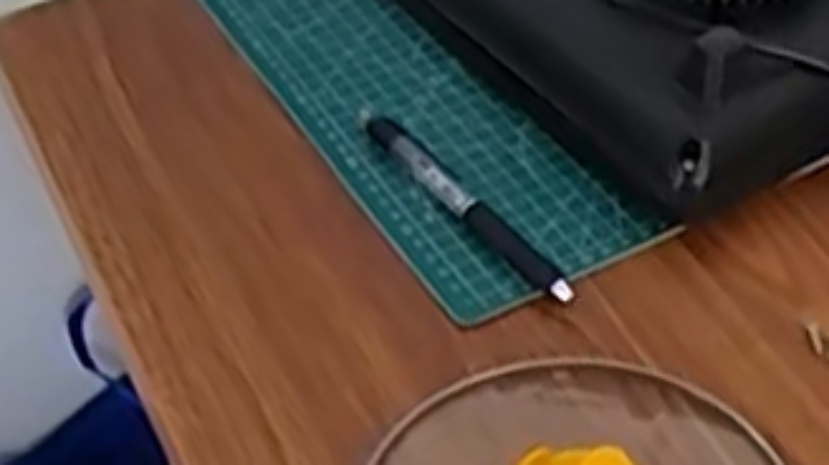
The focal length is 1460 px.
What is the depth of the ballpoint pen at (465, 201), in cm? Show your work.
Edges: (365, 115), (571, 301)
Real size across the view ~ 12.2 cm
Size in the image = sqrt((571 - 365)**2 + (301 - 115)**2) = 278 px
Distance from the camera = focal length * real size / size in the image = 1460 * 12.2 / 278 = 64.1 cm
